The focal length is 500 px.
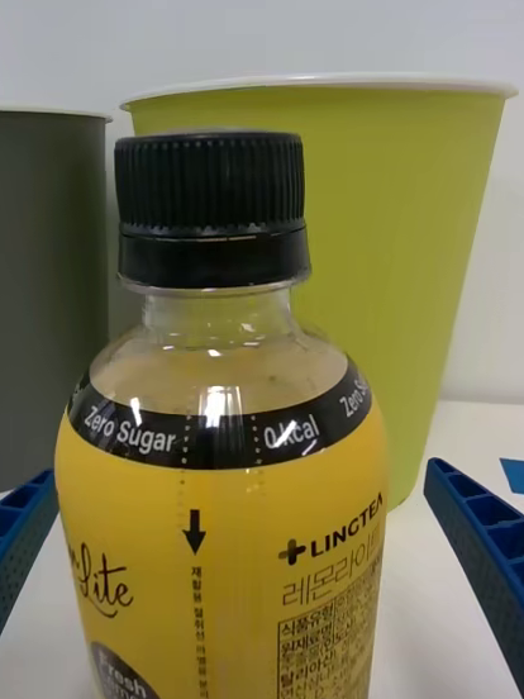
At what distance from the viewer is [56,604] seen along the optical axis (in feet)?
0.79

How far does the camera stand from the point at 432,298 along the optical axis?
24.6 cm

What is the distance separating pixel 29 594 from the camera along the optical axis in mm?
247

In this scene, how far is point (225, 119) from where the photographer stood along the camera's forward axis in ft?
0.64

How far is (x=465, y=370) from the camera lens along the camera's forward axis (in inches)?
16.63

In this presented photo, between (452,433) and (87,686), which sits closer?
(87,686)

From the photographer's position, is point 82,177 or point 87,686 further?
point 82,177

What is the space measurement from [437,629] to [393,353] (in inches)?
5.03

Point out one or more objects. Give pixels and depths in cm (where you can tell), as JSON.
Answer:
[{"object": "yellow-label plastic bottle", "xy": [227, 510]}, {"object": "gray bin", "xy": [18, 296], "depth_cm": 27.9}, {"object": "light green bin", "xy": [374, 258], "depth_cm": 22.1}]

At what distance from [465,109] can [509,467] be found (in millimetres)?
241

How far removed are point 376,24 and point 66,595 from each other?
0.39 m

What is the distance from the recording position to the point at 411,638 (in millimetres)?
227

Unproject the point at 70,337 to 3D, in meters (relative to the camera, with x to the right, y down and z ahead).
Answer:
(-0.124, -0.008, 0.316)

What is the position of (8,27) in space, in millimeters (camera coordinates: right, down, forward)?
(-190, -241, 353)

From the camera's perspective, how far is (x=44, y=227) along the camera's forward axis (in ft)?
0.91

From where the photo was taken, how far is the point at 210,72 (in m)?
0.35

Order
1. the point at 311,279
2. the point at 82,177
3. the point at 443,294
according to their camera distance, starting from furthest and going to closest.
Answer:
the point at 82,177 > the point at 443,294 > the point at 311,279

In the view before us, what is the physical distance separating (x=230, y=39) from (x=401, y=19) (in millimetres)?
115
